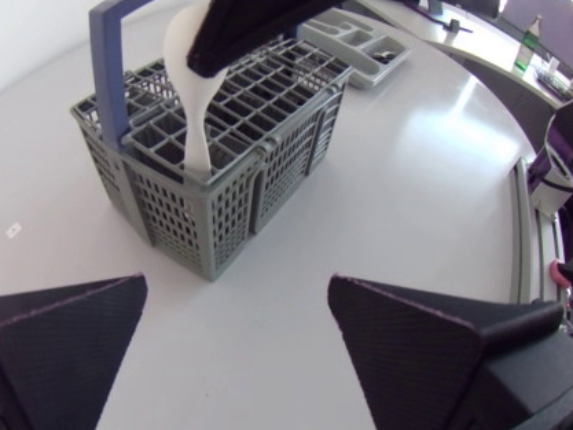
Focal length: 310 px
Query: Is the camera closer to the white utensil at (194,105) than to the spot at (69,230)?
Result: Yes
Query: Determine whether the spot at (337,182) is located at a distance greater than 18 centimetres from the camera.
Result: Yes
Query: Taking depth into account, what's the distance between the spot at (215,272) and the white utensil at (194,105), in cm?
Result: Approximately 15.6 centimetres
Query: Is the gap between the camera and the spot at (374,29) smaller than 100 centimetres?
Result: Yes
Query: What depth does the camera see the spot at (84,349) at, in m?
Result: Approximately 0.057 metres
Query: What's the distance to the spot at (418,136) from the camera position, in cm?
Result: Approximately 43.6 centimetres
